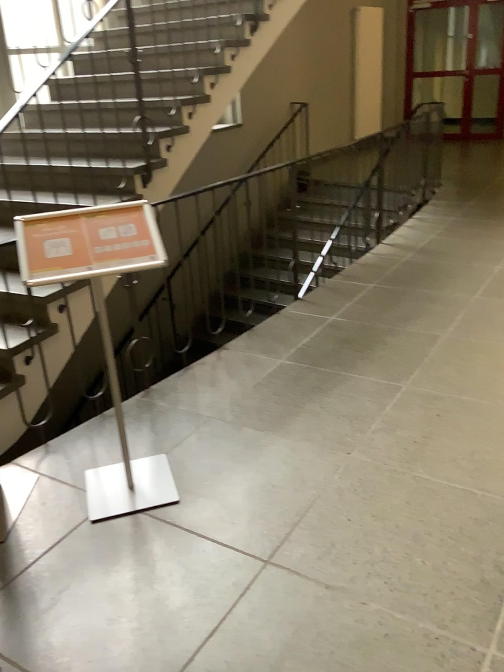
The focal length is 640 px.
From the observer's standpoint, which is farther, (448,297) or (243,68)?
(243,68)

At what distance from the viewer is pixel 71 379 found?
3270 mm

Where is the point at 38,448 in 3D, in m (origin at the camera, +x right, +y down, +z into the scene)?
(-0.94, 0.49, 2.79)

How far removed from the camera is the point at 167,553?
2.13 m

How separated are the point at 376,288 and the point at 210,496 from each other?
2.41m

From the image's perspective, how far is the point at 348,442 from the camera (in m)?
2.69

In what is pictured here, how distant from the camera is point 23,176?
4.22m

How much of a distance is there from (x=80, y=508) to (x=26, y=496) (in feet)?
0.78

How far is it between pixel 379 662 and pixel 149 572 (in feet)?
2.48

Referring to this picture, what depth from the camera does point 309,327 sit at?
382 cm

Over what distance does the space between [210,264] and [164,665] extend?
7.42ft

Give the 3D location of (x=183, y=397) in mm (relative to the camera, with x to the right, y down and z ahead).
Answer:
(-337, 298, 3119)

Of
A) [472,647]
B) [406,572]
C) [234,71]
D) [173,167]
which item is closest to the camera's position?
[472,647]

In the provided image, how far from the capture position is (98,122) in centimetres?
453

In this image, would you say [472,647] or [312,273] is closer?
[472,647]

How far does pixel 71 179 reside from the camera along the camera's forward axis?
4102 millimetres

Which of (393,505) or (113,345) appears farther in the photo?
(113,345)

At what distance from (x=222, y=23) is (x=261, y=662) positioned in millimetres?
3937

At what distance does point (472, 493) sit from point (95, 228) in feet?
5.33

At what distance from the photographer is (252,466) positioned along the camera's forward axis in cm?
257

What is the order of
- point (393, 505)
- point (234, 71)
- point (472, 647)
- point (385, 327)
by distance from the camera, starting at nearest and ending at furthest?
point (472, 647) < point (393, 505) < point (385, 327) < point (234, 71)

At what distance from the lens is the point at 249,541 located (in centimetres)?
216

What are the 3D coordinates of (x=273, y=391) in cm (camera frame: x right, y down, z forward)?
(11, 27, 313)
